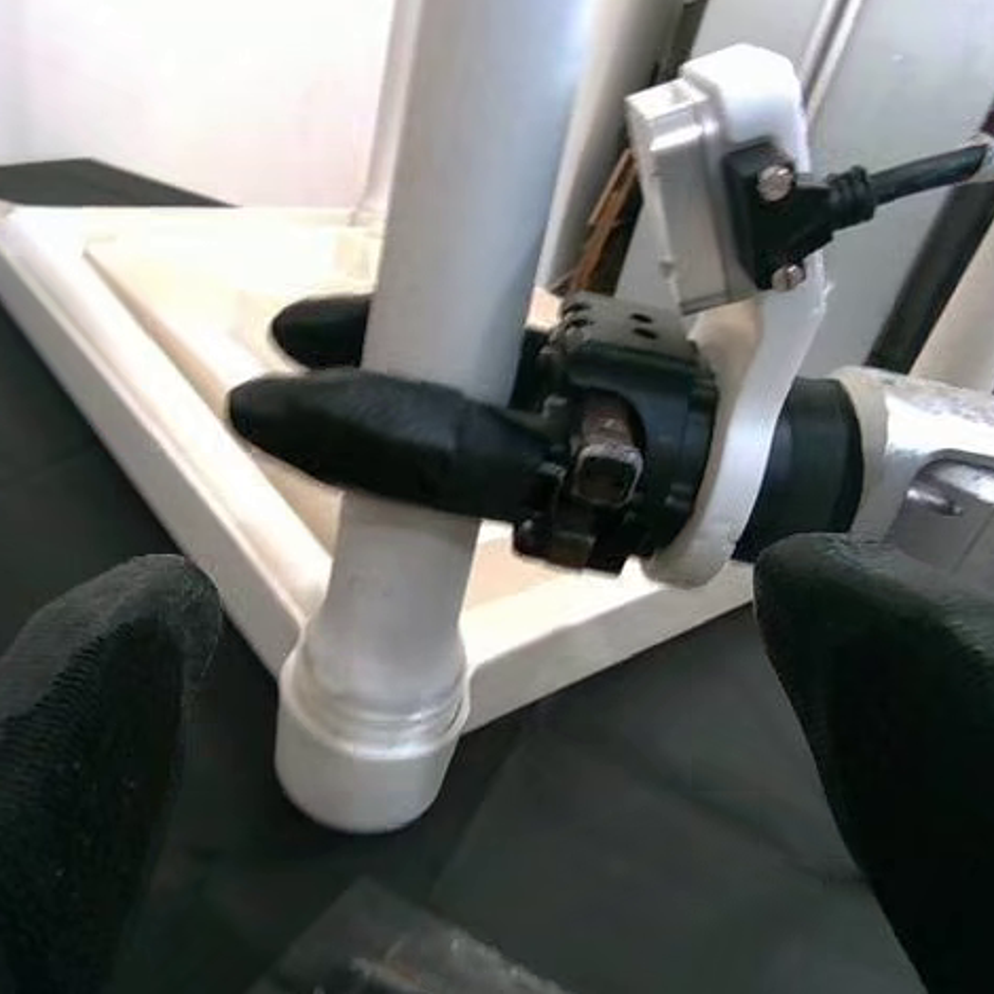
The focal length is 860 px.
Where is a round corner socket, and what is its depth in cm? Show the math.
Location: (352, 783)
Edge pixels: (278, 733), (444, 768)
Size in the image = √((444 - 278)² + (768 - 733)²) = 170 px
Physical size ≈ 5.1 cm
Depth = focal length · physical size / size in the image = 860 · 5.1 / 170 = 25.8 cm
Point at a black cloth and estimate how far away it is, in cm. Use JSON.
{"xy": [635, 836], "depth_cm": 28.3}
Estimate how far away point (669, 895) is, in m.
0.265
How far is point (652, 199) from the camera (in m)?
0.177
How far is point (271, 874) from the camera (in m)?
0.242
